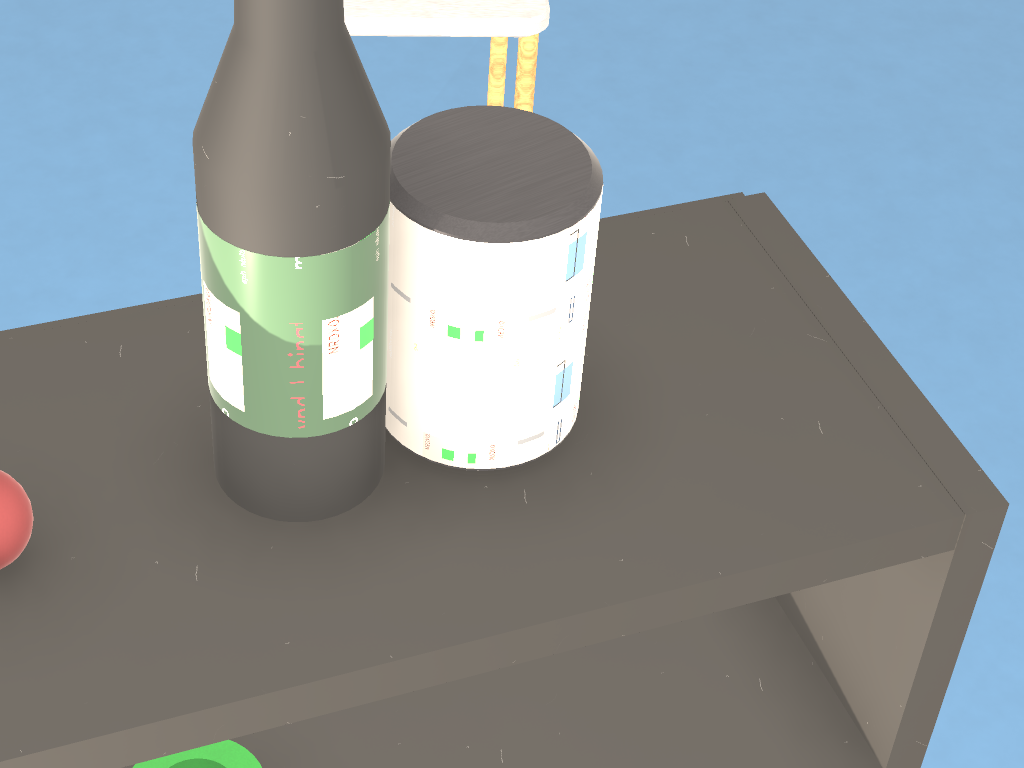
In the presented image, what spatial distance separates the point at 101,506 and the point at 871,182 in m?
2.659

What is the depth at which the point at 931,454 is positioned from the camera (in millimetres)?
685

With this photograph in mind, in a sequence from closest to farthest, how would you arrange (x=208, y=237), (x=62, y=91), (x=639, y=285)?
1. (x=208, y=237)
2. (x=639, y=285)
3. (x=62, y=91)

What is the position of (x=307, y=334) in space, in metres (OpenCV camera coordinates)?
(-0.064, -0.015, 0.586)

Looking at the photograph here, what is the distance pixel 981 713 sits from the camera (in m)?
2.333

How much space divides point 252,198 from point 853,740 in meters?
0.370

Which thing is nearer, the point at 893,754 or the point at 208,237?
the point at 208,237

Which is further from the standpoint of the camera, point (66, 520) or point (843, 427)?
point (843, 427)

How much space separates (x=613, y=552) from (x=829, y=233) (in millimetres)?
2479

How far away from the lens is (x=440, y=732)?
30.09 inches

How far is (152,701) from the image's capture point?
1.909ft

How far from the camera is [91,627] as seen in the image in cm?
60.2

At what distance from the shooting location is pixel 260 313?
1.906 feet

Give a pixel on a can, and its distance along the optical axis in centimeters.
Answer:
(488,285), 60.4 centimeters

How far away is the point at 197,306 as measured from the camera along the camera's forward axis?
28.47 inches

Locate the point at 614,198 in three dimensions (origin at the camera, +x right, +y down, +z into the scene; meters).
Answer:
(0.169, -0.305, 3.089)

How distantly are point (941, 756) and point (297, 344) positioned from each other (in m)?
1.851

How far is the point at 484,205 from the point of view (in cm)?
59.8
